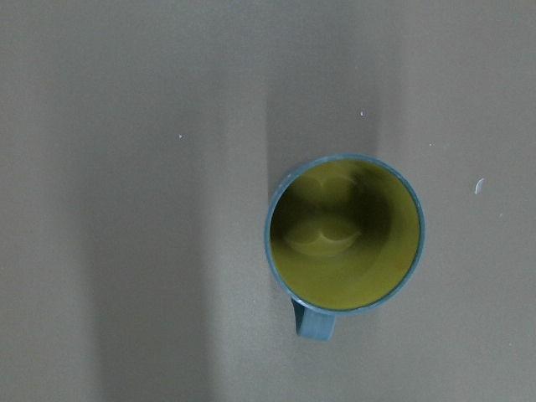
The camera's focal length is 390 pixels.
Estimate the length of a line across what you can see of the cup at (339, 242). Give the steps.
Actual size ≈ 8.3 cm
Edges: (271, 271), (421, 209)
Size in the image = sqrt((421 - 271)^2 + (271 - 209)^2) = 162 px
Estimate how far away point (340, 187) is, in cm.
29.1
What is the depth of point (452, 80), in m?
0.28
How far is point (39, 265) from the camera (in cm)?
29.8
